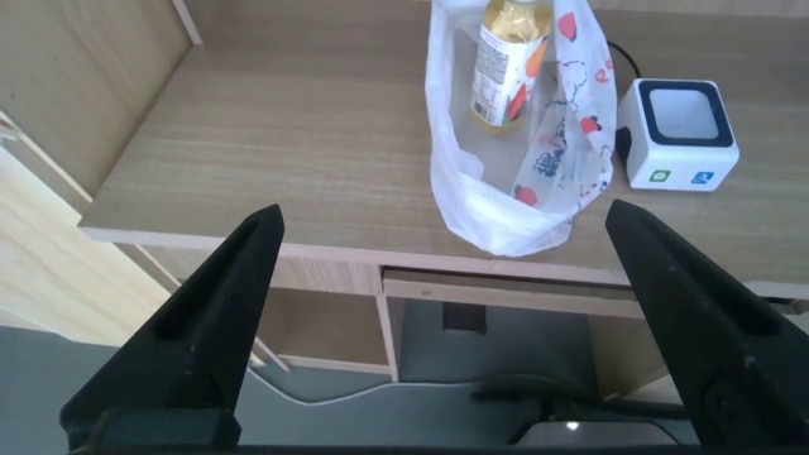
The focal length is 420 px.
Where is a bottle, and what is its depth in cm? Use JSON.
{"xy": [518, 19], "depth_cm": 39.9}
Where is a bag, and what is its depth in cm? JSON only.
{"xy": [515, 181], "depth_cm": 45.8}
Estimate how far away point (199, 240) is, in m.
0.433
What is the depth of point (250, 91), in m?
0.553
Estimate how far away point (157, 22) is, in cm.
54.2
